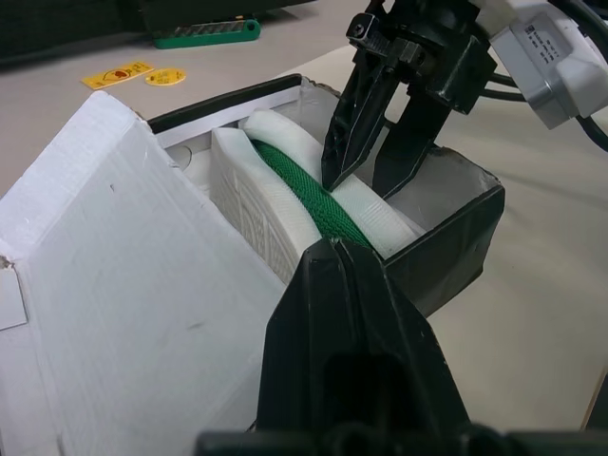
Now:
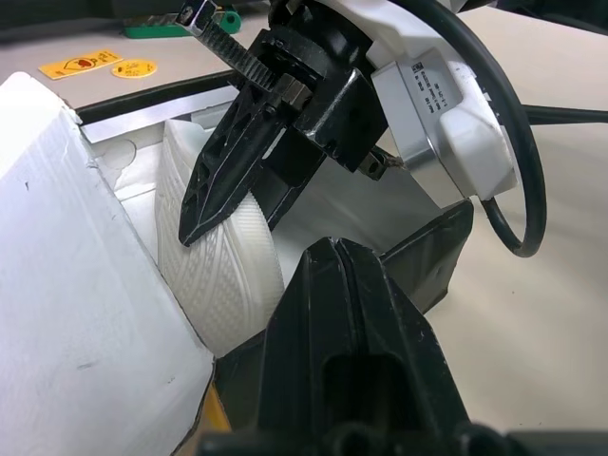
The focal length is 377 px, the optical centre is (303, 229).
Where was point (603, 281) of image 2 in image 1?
out of view
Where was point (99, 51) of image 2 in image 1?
[133, 62]
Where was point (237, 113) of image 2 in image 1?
moved
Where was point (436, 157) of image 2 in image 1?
moved
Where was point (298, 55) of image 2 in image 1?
moved
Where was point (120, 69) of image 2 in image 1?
[152, 78]
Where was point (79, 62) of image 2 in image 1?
[116, 73]
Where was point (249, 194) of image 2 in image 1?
moved
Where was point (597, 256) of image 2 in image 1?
out of view
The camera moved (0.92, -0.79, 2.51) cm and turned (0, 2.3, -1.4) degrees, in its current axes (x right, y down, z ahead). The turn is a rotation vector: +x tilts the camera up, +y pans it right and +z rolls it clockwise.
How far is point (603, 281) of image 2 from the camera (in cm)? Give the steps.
In image 1: out of view, so can't triangulate
Depth by eye ≈ 22.3 cm
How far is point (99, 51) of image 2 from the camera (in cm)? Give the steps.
In image 1: (133, 62)
Lens distortion: small
With the camera's turn undone = (133, 62) rotated by (0, -2.3, 1.4) degrees = (119, 54)
Parallax in x = 119 - 99 = 20 px
Pixels from centre = 119 - 303 = -184 px
Depth = (focal length × move right - pixels from centre × move ahead) / parallax = (377 × 0.92 - (-184) × 2.51) / 20 = (346.84 - (-461.84)) / 20 = 808.68 / 20 = 40.4 cm
